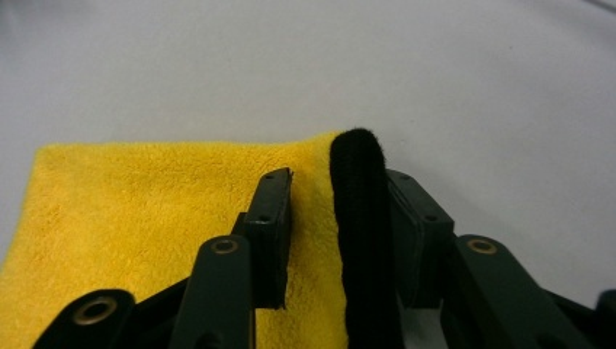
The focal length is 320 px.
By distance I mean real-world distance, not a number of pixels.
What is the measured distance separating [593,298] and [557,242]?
0.017 metres

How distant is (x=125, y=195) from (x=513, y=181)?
14.2 cm

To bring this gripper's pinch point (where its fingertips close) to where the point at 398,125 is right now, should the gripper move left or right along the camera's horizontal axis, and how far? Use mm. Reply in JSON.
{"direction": "right", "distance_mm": 27}

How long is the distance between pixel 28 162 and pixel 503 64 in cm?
23.2

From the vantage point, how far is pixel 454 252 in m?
0.065

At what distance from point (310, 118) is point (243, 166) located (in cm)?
4.8

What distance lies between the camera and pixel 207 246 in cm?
6.6

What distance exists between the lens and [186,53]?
0.172m

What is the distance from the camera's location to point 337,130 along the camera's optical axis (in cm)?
13.0

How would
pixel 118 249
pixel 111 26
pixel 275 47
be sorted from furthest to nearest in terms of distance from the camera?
pixel 111 26 > pixel 275 47 > pixel 118 249

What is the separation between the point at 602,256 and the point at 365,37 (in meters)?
0.120

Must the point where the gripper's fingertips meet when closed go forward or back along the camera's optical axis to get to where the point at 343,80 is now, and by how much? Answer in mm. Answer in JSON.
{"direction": "forward", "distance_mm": 28}

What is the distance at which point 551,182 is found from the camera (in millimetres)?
103

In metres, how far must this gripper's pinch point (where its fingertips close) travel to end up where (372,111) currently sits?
0.041

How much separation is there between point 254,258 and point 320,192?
28 millimetres

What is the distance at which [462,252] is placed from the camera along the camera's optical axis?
63 millimetres

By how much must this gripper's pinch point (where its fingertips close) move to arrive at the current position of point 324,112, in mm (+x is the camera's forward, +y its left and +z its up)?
(23, 1, 33)

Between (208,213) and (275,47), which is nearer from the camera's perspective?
(208,213)

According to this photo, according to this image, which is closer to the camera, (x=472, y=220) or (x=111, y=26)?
(x=472, y=220)

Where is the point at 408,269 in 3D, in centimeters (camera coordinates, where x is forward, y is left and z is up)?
(7.3, -2.3, -2.2)

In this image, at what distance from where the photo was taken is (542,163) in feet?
0.349

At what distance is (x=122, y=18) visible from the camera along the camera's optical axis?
0.662 ft

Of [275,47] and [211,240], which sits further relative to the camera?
[275,47]

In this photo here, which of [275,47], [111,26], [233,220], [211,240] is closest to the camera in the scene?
[211,240]

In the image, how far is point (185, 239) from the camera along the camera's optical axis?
96 mm

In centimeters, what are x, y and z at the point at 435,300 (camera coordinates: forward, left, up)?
(7.1, -2.9, -2.9)

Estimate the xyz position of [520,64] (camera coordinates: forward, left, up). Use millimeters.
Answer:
(124, -84, 43)
